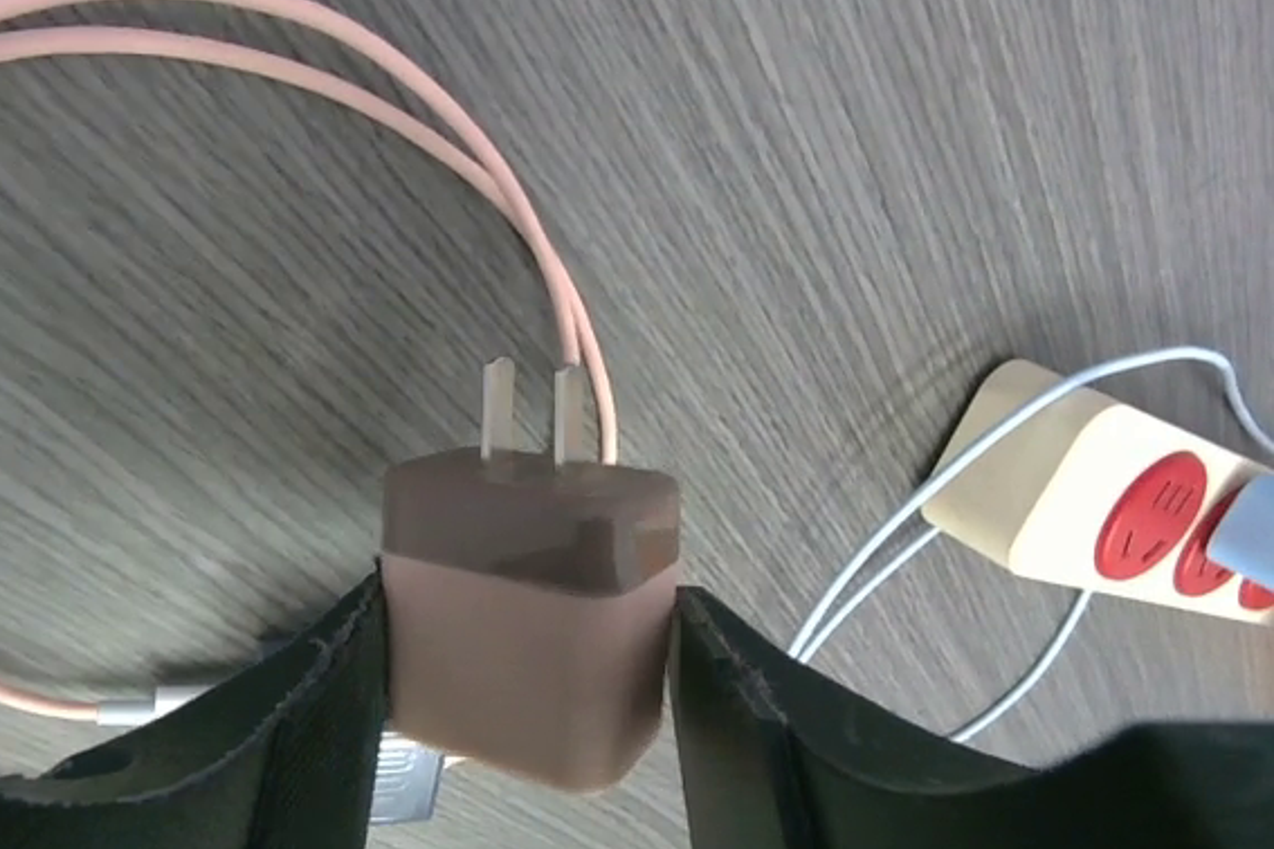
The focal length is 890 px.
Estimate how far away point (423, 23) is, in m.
0.127
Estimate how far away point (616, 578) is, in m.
0.116
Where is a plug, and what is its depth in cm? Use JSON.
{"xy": [526, 562], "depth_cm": 11.8}
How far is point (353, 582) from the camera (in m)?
0.171
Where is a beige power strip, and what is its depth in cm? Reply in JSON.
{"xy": [1097, 497], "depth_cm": 20.5}
